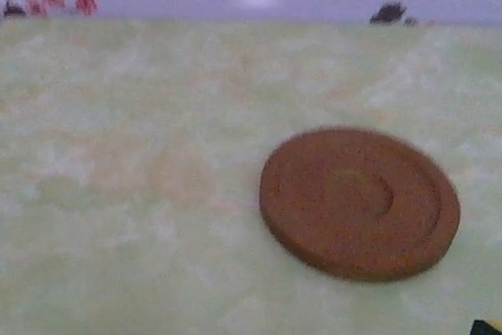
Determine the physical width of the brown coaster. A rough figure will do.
0.11 m
